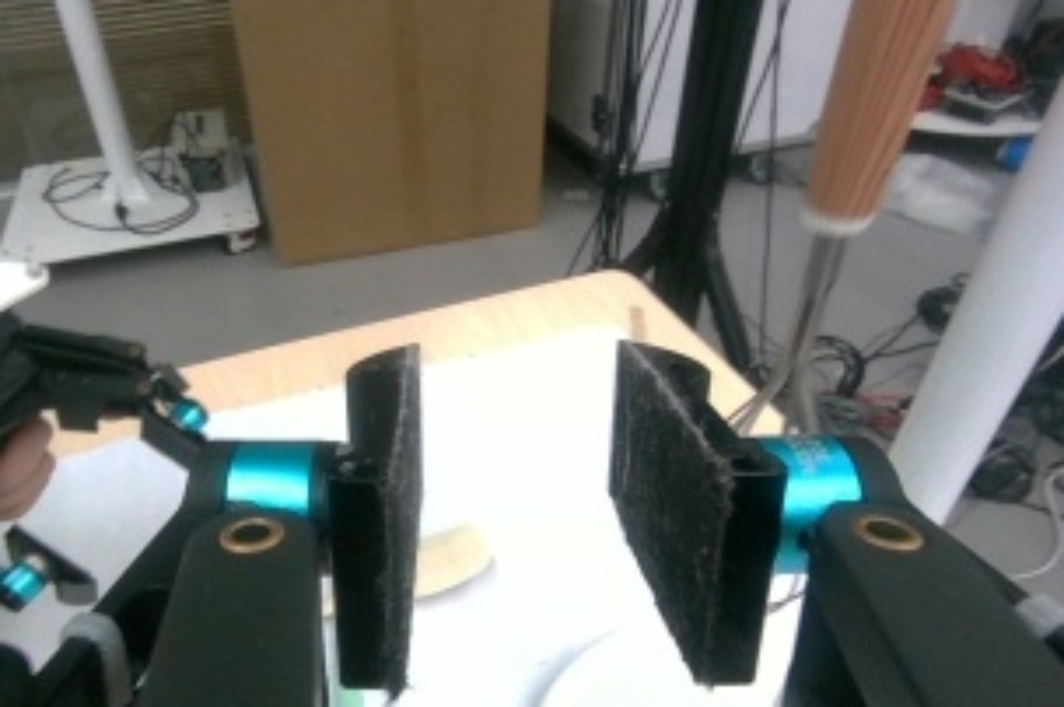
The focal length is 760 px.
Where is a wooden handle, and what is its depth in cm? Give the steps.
Pixel: (890, 85)
Edges: (833, 79), (916, 106)
Apparent span = sqrt((916 - 833)^2 + (106 - 79)^2) = 87 px
True span: about 1.8 cm
Distance = focal length * true span / apparent span = 760 * 1.8 / 87 = 15.7 cm
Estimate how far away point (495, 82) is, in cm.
189.1
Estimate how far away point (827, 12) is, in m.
2.18
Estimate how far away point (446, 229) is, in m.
2.09
